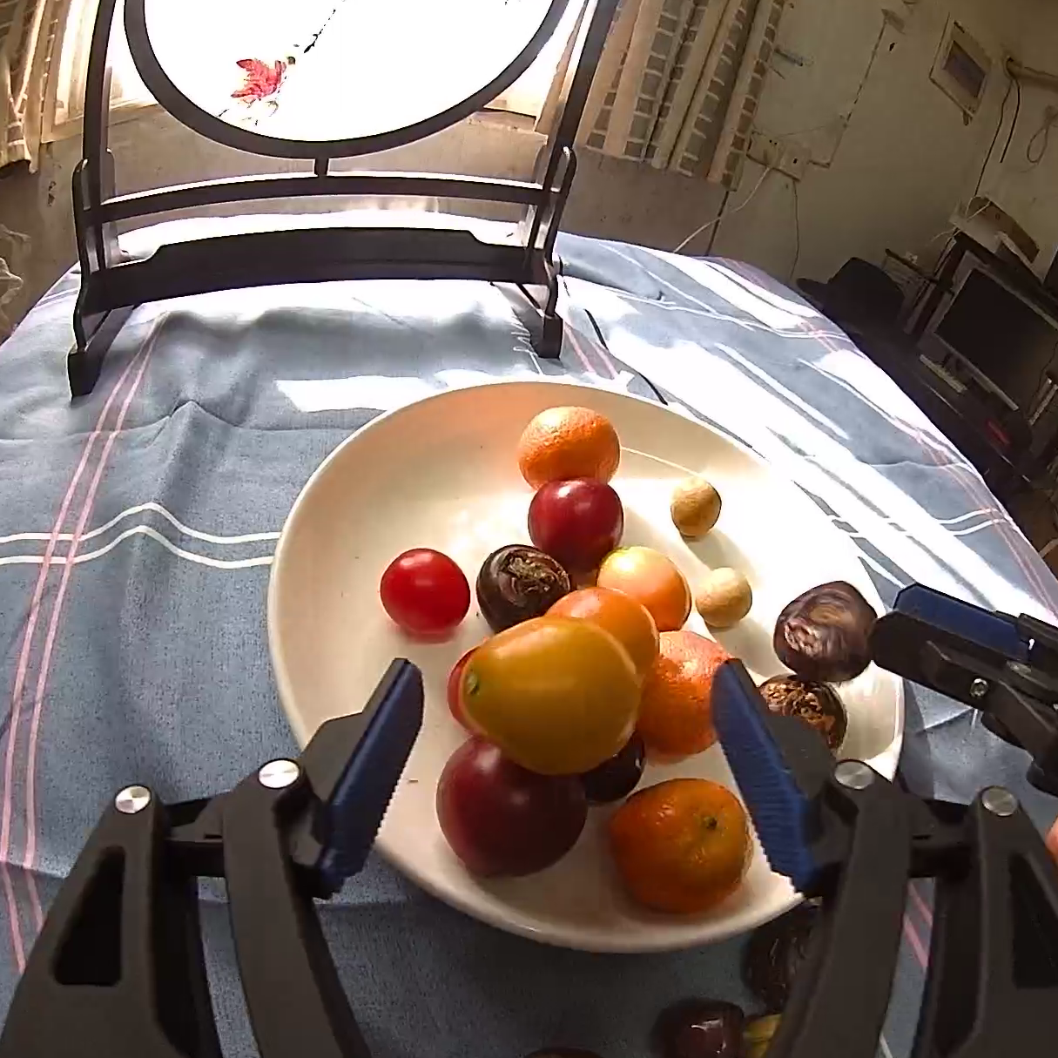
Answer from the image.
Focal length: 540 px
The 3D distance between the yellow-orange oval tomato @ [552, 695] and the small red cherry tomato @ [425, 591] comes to 7.7 cm.
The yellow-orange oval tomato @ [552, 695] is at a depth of 11.6 cm.
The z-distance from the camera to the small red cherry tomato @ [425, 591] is 17.6 cm.
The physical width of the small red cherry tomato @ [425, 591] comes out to 3.2 cm.
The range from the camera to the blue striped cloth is 18.5 cm.
